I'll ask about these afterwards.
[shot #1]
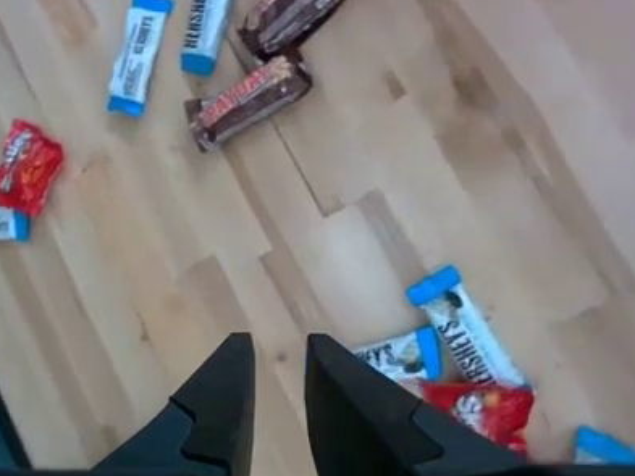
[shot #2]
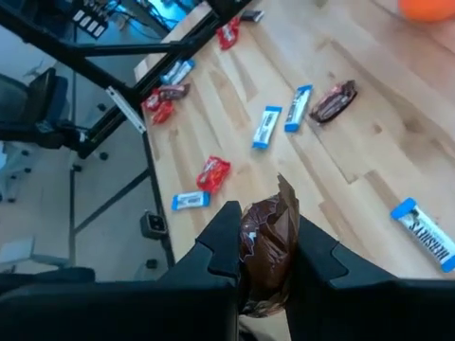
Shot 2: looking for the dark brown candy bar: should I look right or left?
right
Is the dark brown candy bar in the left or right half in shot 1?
left
